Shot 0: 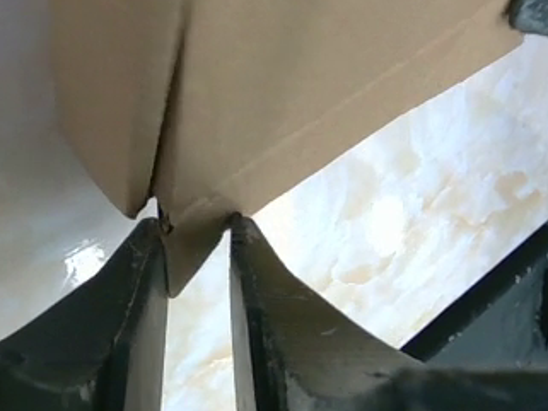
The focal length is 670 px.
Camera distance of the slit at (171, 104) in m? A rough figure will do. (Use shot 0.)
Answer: 0.11 metres
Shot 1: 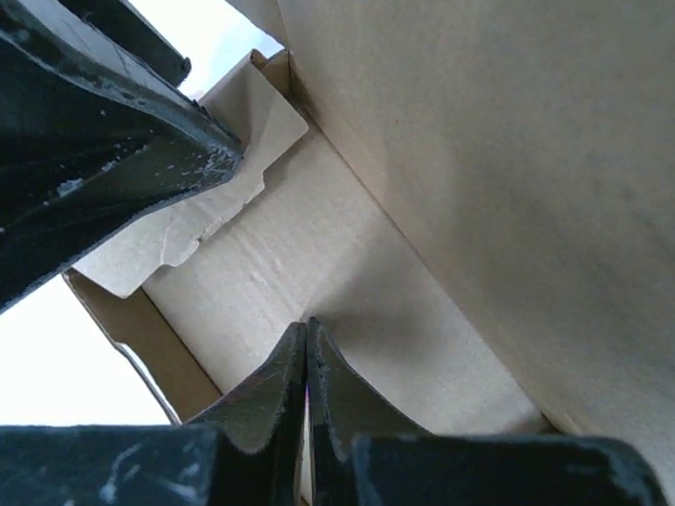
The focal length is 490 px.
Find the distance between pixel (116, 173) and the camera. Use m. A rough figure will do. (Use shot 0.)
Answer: 0.13 metres
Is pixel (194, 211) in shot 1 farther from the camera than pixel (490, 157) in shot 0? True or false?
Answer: false
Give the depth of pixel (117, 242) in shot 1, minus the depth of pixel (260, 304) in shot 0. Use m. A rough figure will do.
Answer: 0.04 metres
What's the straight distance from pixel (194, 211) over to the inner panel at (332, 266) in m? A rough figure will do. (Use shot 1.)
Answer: 0.04 metres
